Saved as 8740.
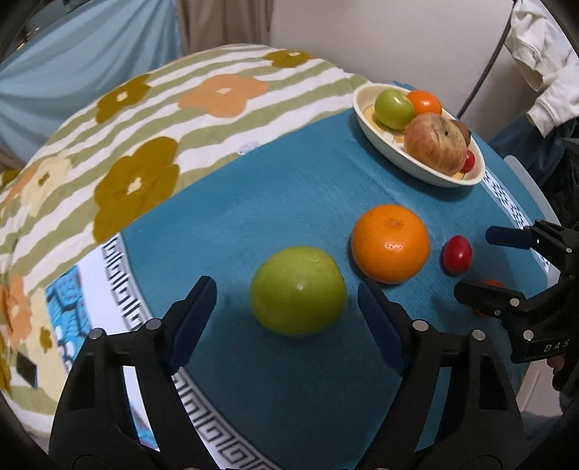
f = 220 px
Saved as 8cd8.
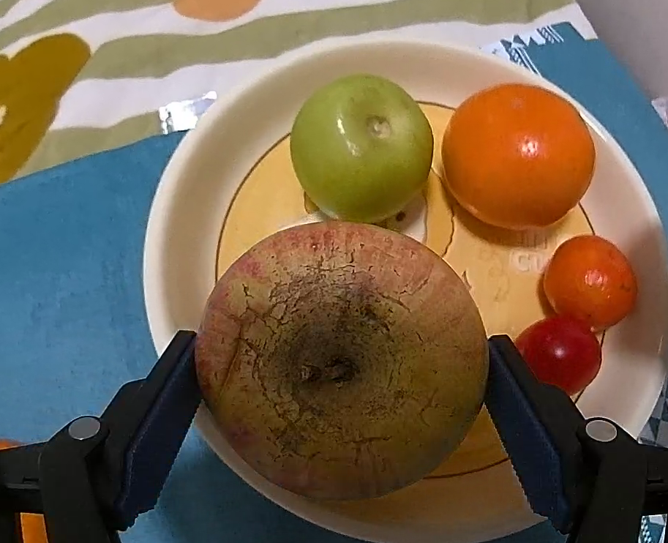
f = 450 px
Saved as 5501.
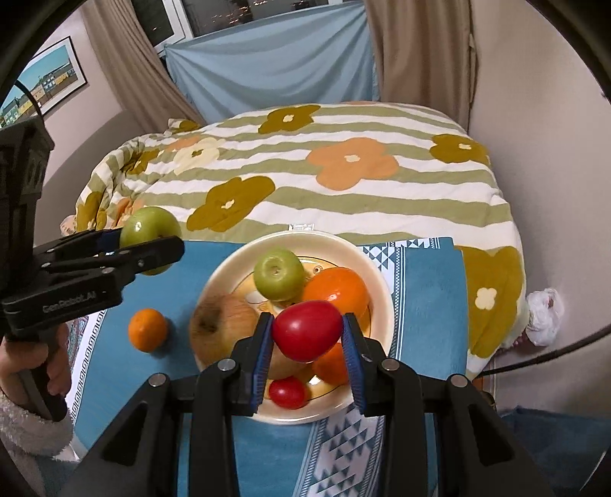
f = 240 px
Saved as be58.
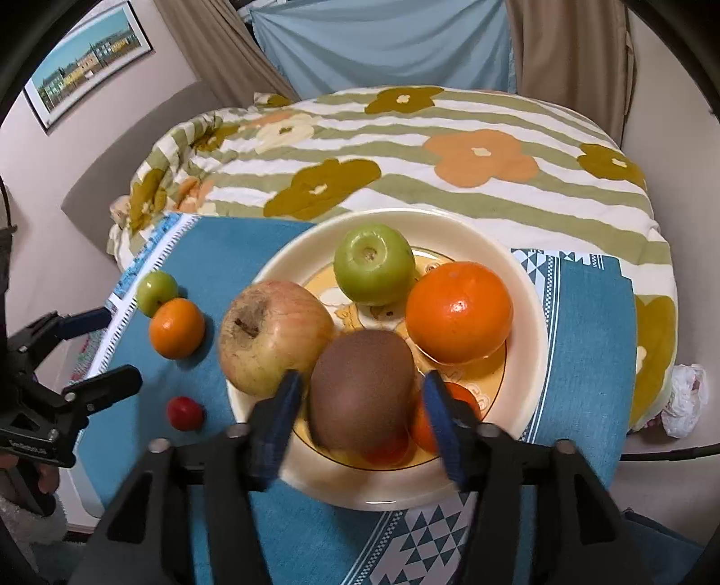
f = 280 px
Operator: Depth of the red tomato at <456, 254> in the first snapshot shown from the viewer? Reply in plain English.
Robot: The z-distance from the camera to the red tomato at <456, 254> in the first snapshot shown is 0.147 m.
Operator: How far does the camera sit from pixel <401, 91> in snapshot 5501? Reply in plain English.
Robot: Judging by eye, pixel <401, 91> in snapshot 5501 is 0.914 m from the camera.
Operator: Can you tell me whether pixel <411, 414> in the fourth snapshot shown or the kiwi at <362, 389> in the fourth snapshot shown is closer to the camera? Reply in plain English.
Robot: Depth-wise, of pixel <411, 414> in the fourth snapshot shown and the kiwi at <362, 389> in the fourth snapshot shown, the nearer is the kiwi at <362, 389> in the fourth snapshot shown.
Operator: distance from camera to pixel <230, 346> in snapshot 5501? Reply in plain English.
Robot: The z-distance from the camera to pixel <230, 346> in snapshot 5501 is 0.171 m.
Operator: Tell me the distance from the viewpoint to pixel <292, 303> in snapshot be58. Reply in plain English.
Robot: The depth of pixel <292, 303> in snapshot be58 is 0.135 m.
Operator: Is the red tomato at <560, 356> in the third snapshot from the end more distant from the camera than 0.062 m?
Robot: Yep.
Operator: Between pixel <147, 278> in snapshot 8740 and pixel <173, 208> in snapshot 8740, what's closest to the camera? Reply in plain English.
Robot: Comparing pixel <147, 278> in snapshot 8740 with pixel <173, 208> in snapshot 8740, the nearer to the camera is pixel <147, 278> in snapshot 8740.
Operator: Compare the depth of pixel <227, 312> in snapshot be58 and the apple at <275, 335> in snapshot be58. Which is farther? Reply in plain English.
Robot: Of pixel <227, 312> in snapshot be58 and the apple at <275, 335> in snapshot be58, the one sitting further away is pixel <227, 312> in snapshot be58.
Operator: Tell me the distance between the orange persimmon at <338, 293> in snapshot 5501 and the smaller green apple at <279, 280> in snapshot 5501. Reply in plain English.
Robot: The real-world distance between the orange persimmon at <338, 293> in snapshot 5501 and the smaller green apple at <279, 280> in snapshot 5501 is approximately 0.058 m.
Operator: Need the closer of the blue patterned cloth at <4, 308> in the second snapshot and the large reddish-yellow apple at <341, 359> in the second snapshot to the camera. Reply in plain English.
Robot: Between the blue patterned cloth at <4, 308> in the second snapshot and the large reddish-yellow apple at <341, 359> in the second snapshot, the one closer to the camera is the large reddish-yellow apple.
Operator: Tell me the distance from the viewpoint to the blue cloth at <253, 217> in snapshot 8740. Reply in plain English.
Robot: The distance from the camera to the blue cloth at <253, 217> in snapshot 8740 is 0.180 m.
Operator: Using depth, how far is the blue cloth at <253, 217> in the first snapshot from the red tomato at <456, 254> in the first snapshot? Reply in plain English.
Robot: The direct distance between the blue cloth at <253, 217> in the first snapshot and the red tomato at <456, 254> in the first snapshot works out to 0.176 m.
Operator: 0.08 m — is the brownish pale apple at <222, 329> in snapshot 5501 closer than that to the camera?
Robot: Nope.
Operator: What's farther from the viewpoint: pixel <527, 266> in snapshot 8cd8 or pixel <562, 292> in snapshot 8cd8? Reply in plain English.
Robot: Of the pair pixel <527, 266> in snapshot 8cd8 and pixel <562, 292> in snapshot 8cd8, the one farther out is pixel <527, 266> in snapshot 8cd8.
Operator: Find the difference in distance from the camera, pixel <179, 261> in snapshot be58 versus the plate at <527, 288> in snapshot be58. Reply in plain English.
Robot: Along the optical axis, pixel <179, 261> in snapshot be58 is offset behind the plate at <527, 288> in snapshot be58 by 0.171 m.
